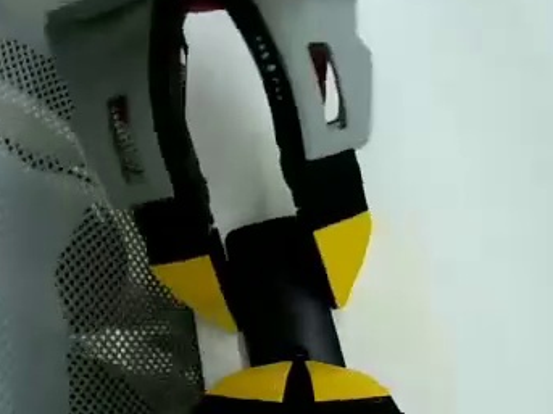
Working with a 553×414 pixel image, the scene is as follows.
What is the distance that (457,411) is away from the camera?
118mm

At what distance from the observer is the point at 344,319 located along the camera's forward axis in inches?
5.70

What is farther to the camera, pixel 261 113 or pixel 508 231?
pixel 261 113

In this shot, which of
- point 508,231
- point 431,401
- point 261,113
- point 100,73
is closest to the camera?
point 100,73

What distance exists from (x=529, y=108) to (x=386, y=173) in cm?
11.5

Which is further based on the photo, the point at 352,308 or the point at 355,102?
the point at 352,308

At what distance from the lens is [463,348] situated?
12.9 centimetres

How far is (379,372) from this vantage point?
133mm

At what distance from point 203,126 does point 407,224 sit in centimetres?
12.7

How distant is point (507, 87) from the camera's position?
175 mm

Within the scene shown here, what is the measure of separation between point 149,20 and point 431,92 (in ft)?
0.542

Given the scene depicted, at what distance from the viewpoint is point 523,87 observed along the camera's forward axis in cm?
17.3

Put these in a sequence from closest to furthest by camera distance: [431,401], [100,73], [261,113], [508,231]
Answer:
[100,73]
[431,401]
[508,231]
[261,113]

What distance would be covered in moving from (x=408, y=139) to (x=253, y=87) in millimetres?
98

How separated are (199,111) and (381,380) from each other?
180mm

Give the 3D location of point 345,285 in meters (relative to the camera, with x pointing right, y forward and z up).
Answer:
(0.028, 0.133, -0.032)

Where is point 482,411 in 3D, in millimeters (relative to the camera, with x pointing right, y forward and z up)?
(94, 115, -96)

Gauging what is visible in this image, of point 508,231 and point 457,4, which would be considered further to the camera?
point 457,4

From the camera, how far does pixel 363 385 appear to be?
87 mm

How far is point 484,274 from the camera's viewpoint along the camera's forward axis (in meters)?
0.139

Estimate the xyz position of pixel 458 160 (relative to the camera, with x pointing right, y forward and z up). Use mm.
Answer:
(97, 163, 25)

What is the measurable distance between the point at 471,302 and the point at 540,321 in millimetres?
43

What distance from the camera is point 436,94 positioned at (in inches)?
7.09
